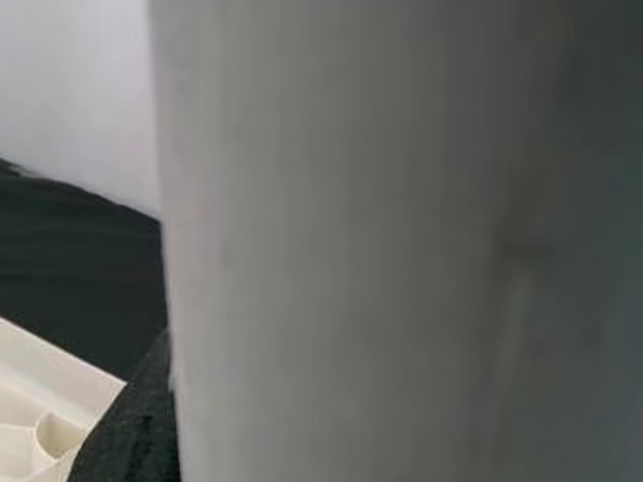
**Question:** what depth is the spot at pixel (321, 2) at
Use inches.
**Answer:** Looks like 2 inches.

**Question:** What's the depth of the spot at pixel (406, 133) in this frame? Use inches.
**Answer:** Roughly 2 inches from the viewpoint.

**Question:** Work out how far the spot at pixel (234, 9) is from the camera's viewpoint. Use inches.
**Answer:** The spot at pixel (234, 9) sits about 2 inches away.

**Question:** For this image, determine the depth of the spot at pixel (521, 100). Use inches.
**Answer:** I'd estimate 2 inches.

